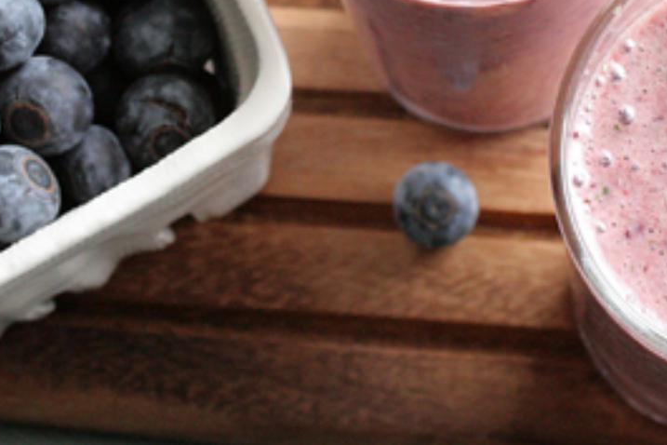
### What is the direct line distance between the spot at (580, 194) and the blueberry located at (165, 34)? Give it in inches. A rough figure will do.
3 inches.

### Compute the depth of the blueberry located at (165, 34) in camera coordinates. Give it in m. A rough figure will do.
0.30 metres.

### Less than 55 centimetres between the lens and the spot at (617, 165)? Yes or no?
Yes.

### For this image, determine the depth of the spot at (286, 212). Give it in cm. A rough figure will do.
34 centimetres.

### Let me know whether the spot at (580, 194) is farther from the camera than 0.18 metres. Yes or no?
Yes.

